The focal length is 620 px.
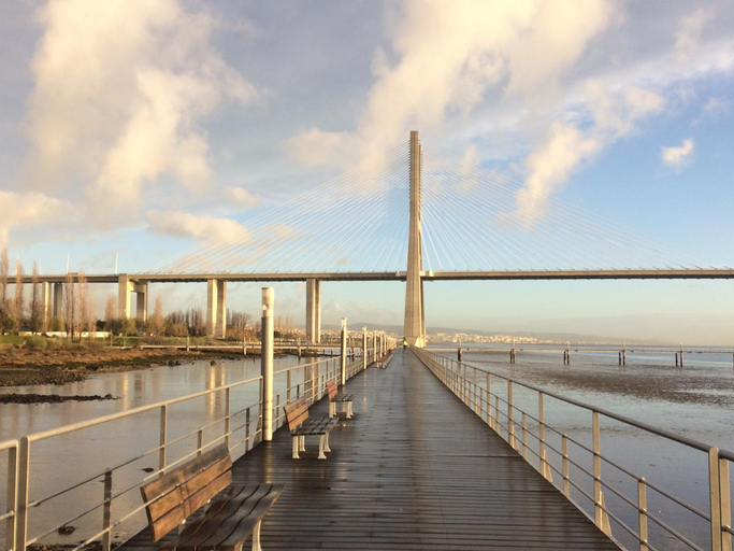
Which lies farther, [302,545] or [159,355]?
[159,355]

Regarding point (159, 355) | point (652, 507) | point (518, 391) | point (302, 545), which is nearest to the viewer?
point (302, 545)

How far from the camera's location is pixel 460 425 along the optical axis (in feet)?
33.9

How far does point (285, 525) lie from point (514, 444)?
4.45 metres

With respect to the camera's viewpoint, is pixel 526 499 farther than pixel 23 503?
Yes

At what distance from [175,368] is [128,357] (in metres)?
9.18

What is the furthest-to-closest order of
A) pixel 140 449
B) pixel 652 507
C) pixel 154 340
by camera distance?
pixel 154 340, pixel 140 449, pixel 652 507

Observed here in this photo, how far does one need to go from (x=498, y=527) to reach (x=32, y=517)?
831cm

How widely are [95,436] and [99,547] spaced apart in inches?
459

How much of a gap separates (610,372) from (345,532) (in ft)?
184

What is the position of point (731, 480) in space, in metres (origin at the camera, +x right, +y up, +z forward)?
(7.79, -4.38, 13.22)

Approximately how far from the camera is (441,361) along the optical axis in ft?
84.8

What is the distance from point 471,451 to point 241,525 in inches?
191

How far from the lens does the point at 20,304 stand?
216 feet

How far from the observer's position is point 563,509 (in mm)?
5165

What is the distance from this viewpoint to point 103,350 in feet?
193

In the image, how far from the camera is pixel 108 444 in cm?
1591

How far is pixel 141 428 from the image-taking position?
61.0 ft

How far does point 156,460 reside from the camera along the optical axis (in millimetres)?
14700

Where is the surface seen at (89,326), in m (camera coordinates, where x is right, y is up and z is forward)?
(-31.73, -5.86, 72.03)

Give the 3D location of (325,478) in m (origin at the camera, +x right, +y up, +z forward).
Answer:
(-0.42, -2.04, 6.30)

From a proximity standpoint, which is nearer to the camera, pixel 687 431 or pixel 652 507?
pixel 652 507

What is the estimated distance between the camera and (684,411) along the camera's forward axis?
2642 centimetres
